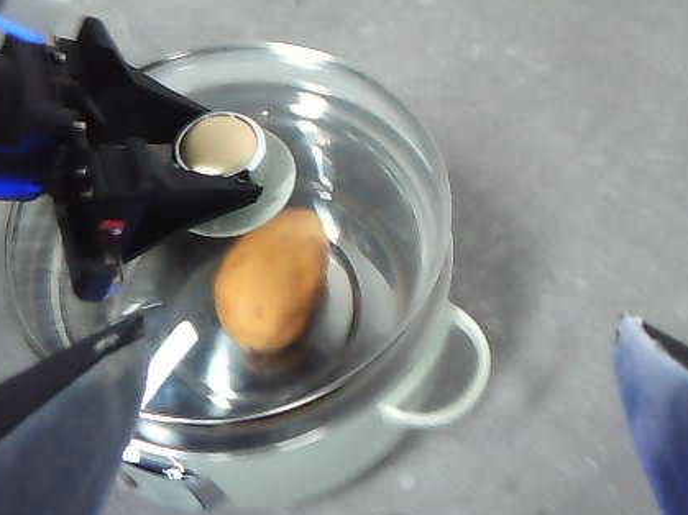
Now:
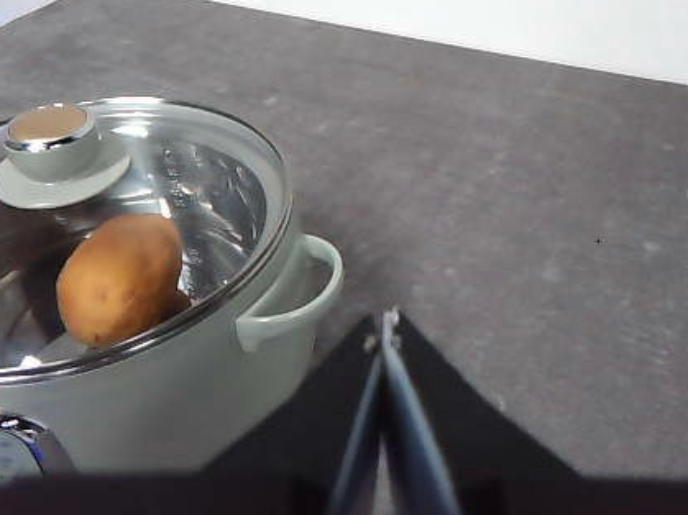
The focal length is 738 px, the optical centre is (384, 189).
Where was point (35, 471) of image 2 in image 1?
[195, 495]
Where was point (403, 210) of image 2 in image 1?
[546, 189]
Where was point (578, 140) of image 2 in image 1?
out of view
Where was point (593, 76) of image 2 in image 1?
out of view
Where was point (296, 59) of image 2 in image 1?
out of view
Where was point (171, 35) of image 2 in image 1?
out of view
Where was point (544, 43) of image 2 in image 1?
out of view
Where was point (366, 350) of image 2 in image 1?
on the gripper
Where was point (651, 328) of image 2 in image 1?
out of view
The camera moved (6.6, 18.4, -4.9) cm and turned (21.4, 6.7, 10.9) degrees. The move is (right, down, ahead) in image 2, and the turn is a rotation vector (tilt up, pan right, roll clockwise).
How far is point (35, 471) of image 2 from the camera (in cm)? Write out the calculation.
Same point in image 1: (195, 495)
Lens distortion: small
With the camera's turn undone = (195, 495) rotated by (-21.4, -6.7, -10.9) degrees = (142, 979)
Shift in y = 979 - 471 = 508 px
Pixels from centre = 979 - 189 = 790 px
Depth = (focal length * move down - pixels from centre * move ahead) / shift = (738 * 18.4 - 790 * (-4.9)) / 508 = (13579.2 - (-3871)) / 508 = 17450.2 / 508 = 34.4 cm
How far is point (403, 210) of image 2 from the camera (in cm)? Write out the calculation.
Same point in image 1: (546, 189)
Lens distortion: small
With the camera's turn undone = (546, 189) rotated by (-21.4, -6.7, -10.9) degrees = (489, 449)
Shift in y = 449 - 210 = 239 px
Pixels from centre = 449 - 189 = 260 px
Depth = (focal length * move down - pixels from centre * move ahead) / shift = (738 * 18.4 - 260 * (-4.9)) / 239 = (13579.2 - (-1274)) / 239 = 14853.2 / 239 = 62.1 cm
